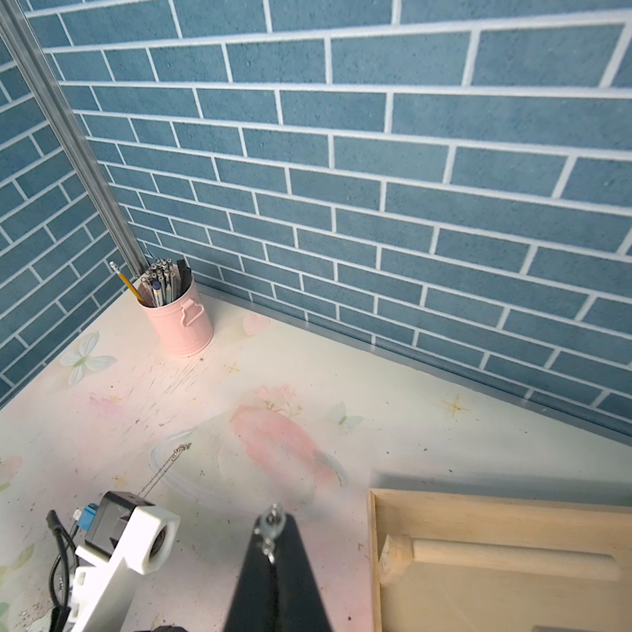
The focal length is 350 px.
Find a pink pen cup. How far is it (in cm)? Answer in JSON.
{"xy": [183, 323], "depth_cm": 56.2}
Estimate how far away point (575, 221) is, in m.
0.320
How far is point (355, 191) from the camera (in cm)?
41.8
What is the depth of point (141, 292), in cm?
56.6
